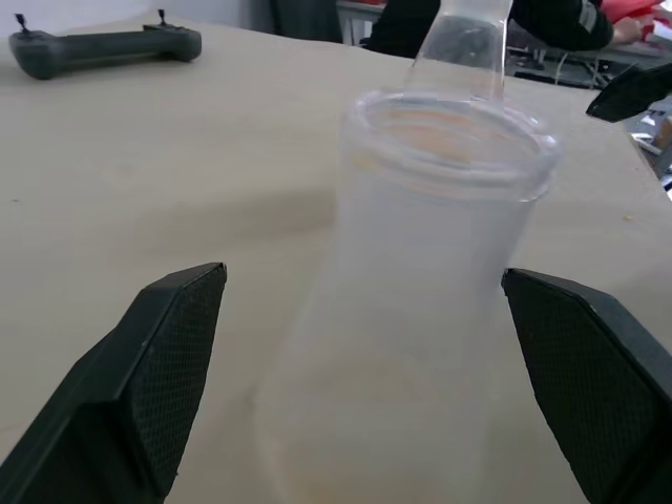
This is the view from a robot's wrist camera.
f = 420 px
1. Determine whether point <628, 104> is positioned farther from the camera than point <527, 321>. (Y/N)
Y
2. Report the depth value at point <599, 98>. Use centimetres.
20.8 cm
3. Does point <55, 74> appear closer to the camera than point <565, 311> in this picture? (Y/N)
N
